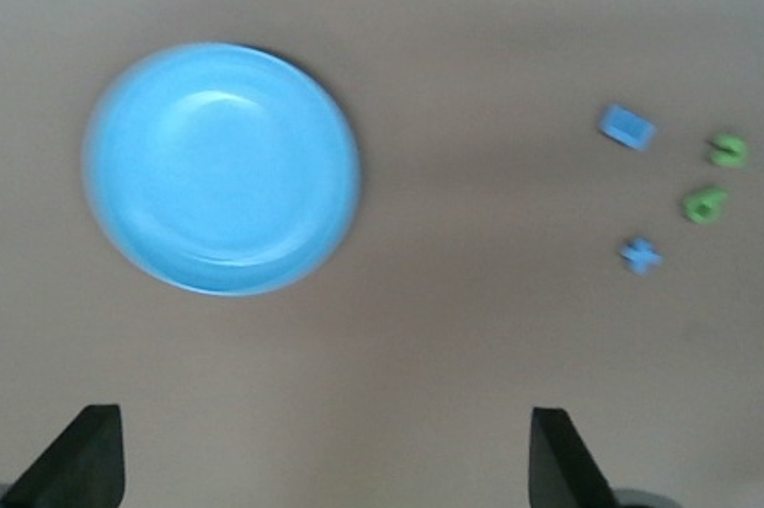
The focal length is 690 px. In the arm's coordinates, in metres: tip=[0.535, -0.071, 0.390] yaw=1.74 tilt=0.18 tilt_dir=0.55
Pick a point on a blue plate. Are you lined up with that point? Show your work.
Blue plate: at (219, 153)
Going straight down, the gripper lands at: (322, 141)
Gap right in the image ≈ -0.082 m
Gap up in the image ≈ -0.008 m
Image right, in the arm's axes = (cos(yaw), sin(yaw)) = (cos(1.74), sin(1.74)) = (-0.168, 0.986)
Image up, in the arm's axes = (-sin(yaw), cos(yaw)) = (-0.986, -0.168)
Move = gap right × image right + gap up × image up = -0.082 × (-0.168, 0.986) + (-0.008) × (-0.986, -0.168) = (0.022, -0.080) m
New position = tip + move = (0.535, -0.071) + (0.022, -0.080) = (0.557, -0.151) m
Distance to move = √(0.022² + (-0.080)²) = 0.083 m
Lined up (within 0.02 m)? 0.083 ≥ 0.02, so no
